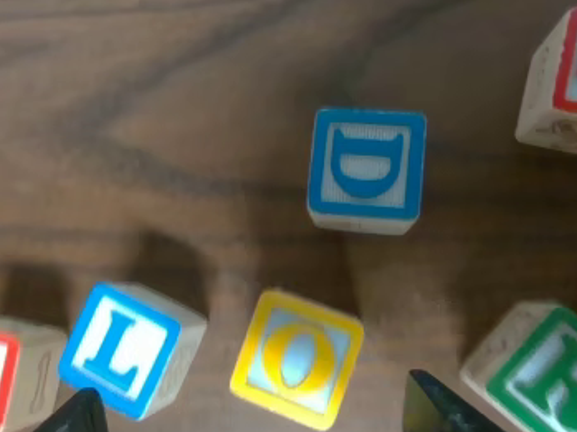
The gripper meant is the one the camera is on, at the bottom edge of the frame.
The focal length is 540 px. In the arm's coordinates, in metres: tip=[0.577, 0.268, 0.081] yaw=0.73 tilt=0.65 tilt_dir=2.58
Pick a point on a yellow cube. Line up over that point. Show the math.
Yellow cube: at (295, 368)
Going straight down, the gripper lands at: (277, 398)
Gap right in the picture: about 0.005 m
Gap up in the picture: about 0.007 m
Picture right, in the arm's axes = (cos(yaw), sin(yaw)) = (cos(0.73), sin(0.73)) = (0.745, 0.667)
Picture up, in the arm's axes = (-sin(yaw), cos(yaw)) = (-0.667, 0.745)
Move = gap right * picture right + gap up * picture up = 0.005 * (0.745, 0.667) + 0.007 * (-0.667, 0.745) = (-0.001, 0.009) m
Goal = tip + move = (0.577, 0.268) + (-0.001, 0.009) = (0.576, 0.277) m
Length of the move = sqrt((-0.001)^2 + 0.009^2) = 0.009 m
Lined up before the move (within 0.02 m)? 0.009 < 0.02, so yes
